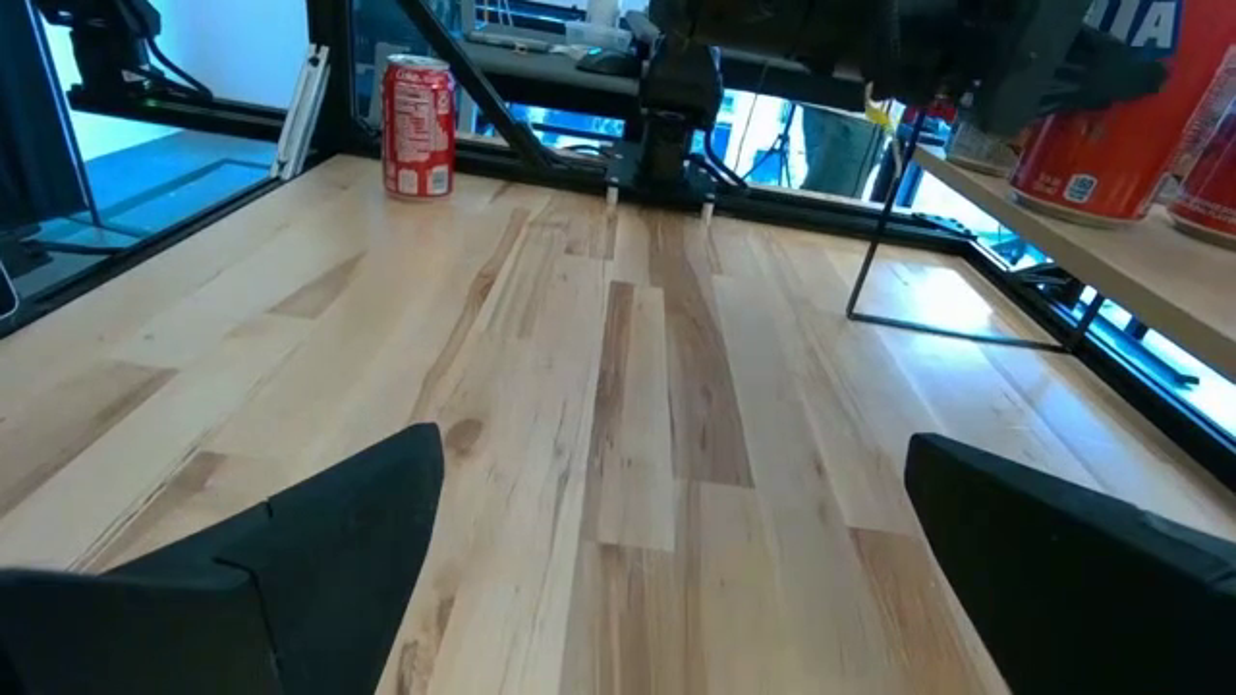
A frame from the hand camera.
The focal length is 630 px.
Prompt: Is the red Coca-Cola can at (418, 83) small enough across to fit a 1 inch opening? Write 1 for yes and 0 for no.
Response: 0

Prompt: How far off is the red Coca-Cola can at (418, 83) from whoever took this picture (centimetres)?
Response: 54.6 centimetres.

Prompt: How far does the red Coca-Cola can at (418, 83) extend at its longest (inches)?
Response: 4.8 inches.

